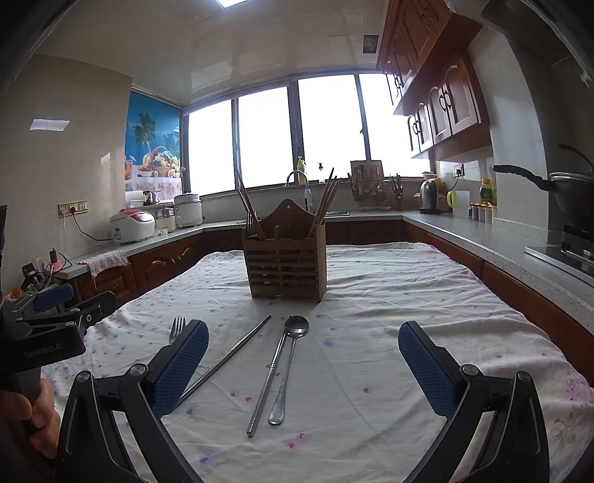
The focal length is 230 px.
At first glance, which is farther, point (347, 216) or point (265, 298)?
point (347, 216)

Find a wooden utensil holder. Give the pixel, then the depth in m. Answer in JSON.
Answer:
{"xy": [286, 264], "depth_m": 0.388}

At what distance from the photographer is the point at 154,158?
1.687 metres

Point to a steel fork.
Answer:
(177, 329)

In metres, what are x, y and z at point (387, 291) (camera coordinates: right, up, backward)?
(0.156, -0.066, -0.390)

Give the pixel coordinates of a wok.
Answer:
(568,193)

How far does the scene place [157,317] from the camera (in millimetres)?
346

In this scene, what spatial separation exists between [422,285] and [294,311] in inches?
9.65

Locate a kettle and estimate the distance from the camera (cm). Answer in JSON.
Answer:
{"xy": [429, 197], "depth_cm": 124.1}

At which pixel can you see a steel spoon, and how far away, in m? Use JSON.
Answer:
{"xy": [290, 362], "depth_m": 0.237}

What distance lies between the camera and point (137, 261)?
95.7cm

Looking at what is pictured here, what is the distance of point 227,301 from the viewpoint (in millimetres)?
410

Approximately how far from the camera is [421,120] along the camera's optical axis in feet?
4.112

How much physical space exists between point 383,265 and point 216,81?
227.0cm

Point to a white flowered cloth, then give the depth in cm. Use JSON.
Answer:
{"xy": [408, 297], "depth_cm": 35.2}

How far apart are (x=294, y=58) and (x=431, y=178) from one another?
5.177 ft

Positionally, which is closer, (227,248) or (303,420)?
(303,420)

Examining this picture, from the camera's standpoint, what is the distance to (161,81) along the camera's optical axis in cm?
132.1

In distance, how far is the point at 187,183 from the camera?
7.096 ft

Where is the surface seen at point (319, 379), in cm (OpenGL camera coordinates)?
(1.8, -12.7, -20.6)

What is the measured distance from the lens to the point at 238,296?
42.7 centimetres

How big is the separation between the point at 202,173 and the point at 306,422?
2451 millimetres
